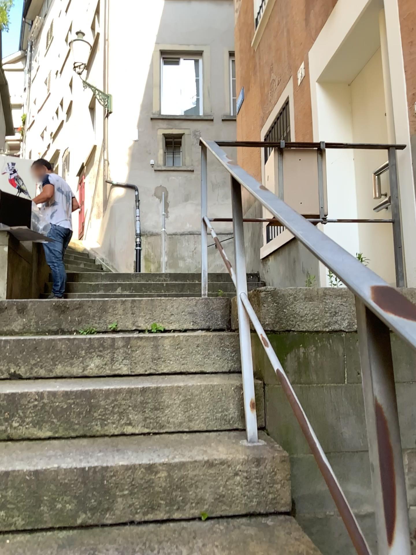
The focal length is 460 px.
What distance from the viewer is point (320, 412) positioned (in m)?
1.69

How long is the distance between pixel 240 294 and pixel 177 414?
490 mm

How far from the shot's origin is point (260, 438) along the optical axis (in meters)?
1.53

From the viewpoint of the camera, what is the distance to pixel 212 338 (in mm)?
2061

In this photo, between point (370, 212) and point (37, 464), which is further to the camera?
point (370, 212)

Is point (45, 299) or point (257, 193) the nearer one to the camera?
point (257, 193)

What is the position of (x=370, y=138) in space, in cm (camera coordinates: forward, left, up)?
(370, -129, 110)

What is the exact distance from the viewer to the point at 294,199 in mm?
2627

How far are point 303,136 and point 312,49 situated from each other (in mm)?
742

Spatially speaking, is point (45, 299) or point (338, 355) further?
point (45, 299)

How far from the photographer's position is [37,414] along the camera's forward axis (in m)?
1.59

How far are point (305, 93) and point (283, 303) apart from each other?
3.13 metres

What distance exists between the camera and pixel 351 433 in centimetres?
165

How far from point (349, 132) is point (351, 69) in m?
0.53

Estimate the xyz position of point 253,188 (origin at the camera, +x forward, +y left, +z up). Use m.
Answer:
(1.34, -0.13, 0.25)

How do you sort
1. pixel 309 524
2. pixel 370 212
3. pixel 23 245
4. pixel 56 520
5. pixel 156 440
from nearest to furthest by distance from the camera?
1. pixel 56 520
2. pixel 156 440
3. pixel 309 524
4. pixel 370 212
5. pixel 23 245

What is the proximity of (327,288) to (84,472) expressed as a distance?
1.06 m

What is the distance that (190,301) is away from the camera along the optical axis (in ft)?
7.89

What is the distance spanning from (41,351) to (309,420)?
1.11 m

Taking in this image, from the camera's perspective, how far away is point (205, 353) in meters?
1.98

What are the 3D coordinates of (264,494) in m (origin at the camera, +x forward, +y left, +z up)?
(1.34, -0.16, -0.63)

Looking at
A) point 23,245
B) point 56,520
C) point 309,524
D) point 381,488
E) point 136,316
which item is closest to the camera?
point 381,488

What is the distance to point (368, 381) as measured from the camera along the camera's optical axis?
24.8 inches
